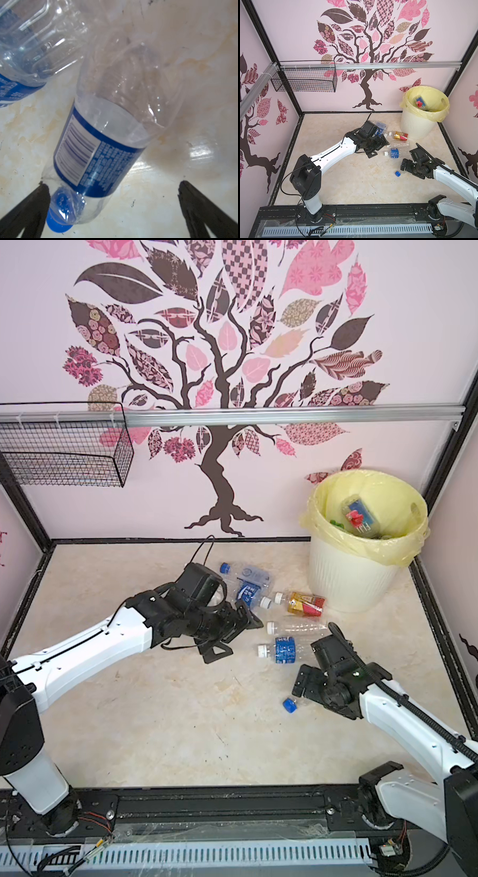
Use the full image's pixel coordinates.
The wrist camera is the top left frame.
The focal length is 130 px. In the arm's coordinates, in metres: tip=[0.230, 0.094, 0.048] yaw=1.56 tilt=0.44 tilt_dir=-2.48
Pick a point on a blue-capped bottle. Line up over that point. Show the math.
Blue-capped bottle: pixel (99, 152)
Where the gripper would land: (112, 189)
Offset right in the image ~ -0.001 m
Offset up in the image ~ 0.032 m
Image right, in the arm's axes = (cos(yaw), sin(yaw)) = (cos(1.56), sin(1.56)) = (0.011, 1.000)
Image up, in the arm's axes = (-sin(yaw), cos(yaw)) = (-1.000, 0.011)
Move = offset right * image right + offset up * image up = -0.001 * (0.011, 1.000) + 0.032 * (-1.000, 0.011) = (-0.032, -0.001) m
Goal = tip + move = (0.230, 0.094) + (-0.032, -0.001) = (0.198, 0.093) m
Distance to move = sqrt((-0.032)**2 + (-0.001)**2) = 0.032 m
Lined up before the move (within 0.02 m)? 0.032 >= 0.02, so no
